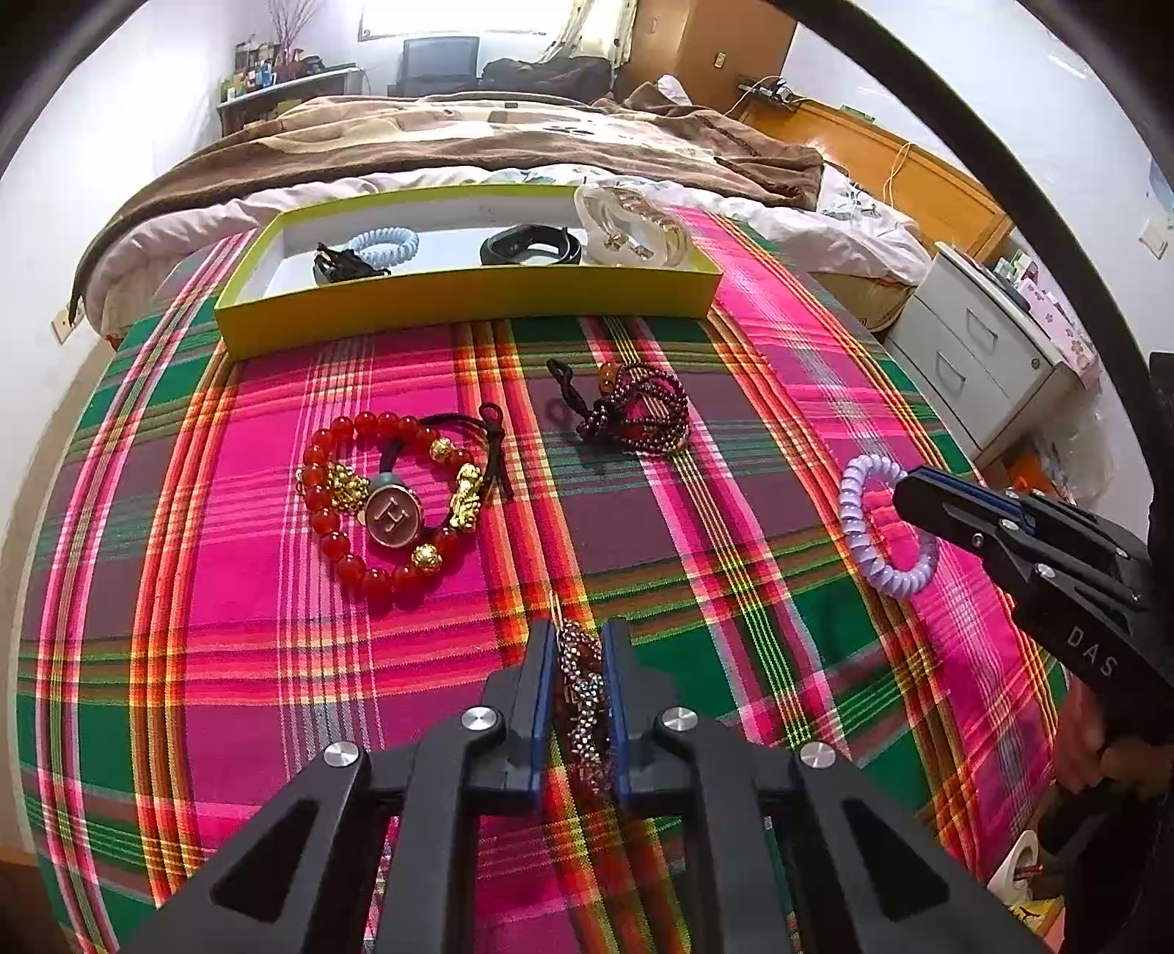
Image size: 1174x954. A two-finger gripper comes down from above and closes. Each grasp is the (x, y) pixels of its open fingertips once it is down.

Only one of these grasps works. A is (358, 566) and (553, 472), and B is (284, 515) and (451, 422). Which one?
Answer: B

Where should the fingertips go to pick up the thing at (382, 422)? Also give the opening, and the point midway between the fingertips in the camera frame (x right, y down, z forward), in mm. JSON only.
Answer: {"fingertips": [[289, 470], [505, 520]], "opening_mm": 86, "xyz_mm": [-68, -7, 146]}

